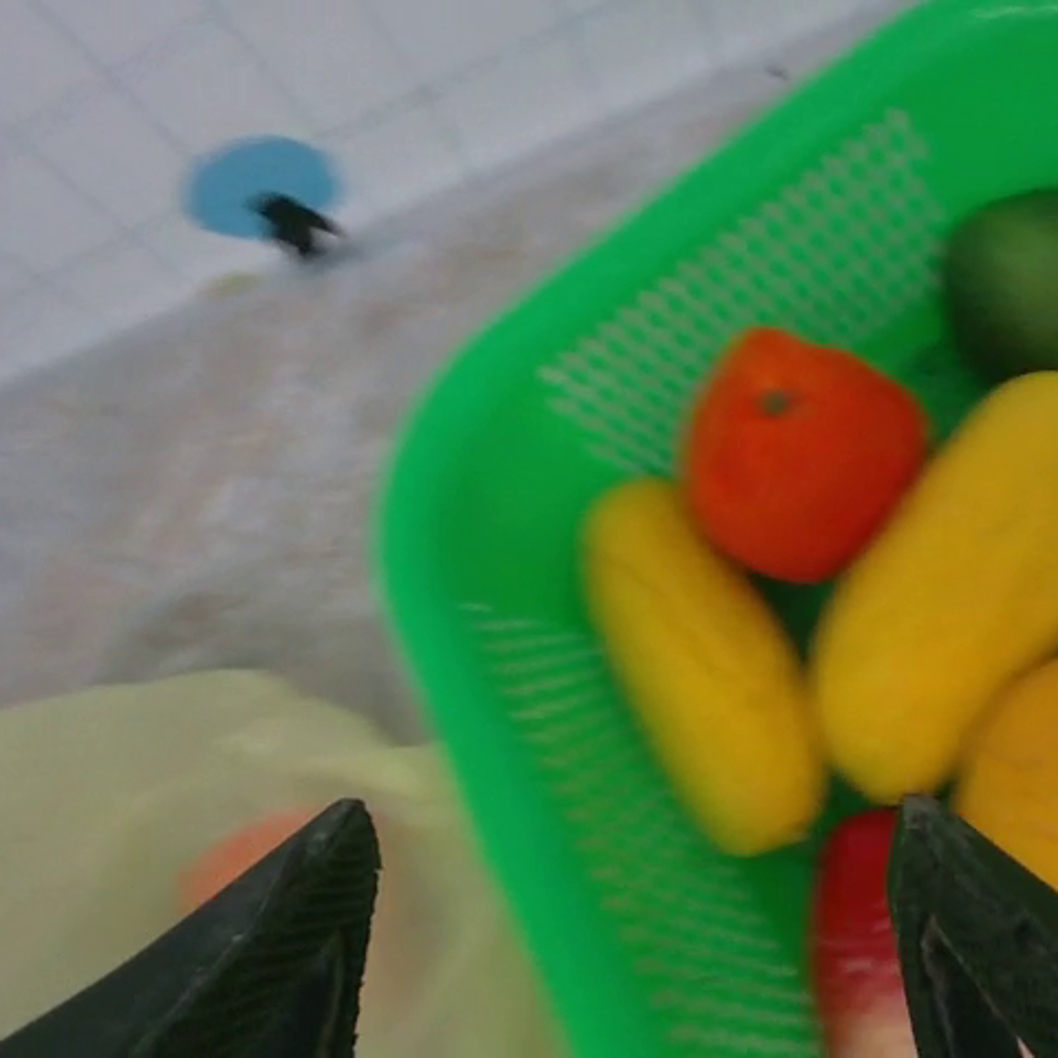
How far should the jaws open to grab the long yellow fruit? Answer: Best guess: 0.047 m.
Could you tell me how long the long yellow fruit is in the real world? Answer: Around 0.118 m long.
Work out how far the fake fruit located at (973,585) is from the long yellow fruit located at (704,662). Answer: Straight line: 0.073 m.
